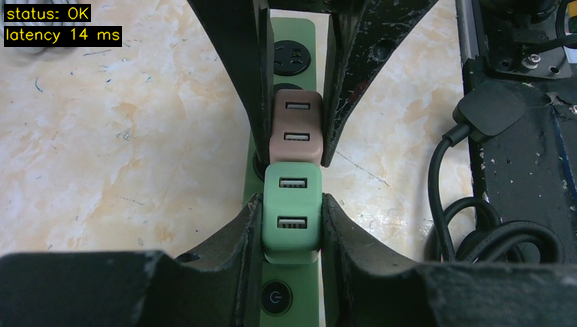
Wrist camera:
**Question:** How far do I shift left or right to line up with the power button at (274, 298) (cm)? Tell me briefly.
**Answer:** Best guess: 0.9 cm left.

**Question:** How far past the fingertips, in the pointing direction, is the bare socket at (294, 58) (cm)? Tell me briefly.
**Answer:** 12.5 cm along the approach axis.

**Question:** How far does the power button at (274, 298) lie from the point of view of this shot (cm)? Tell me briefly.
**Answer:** It's roughly 15.1 cm from the lens.

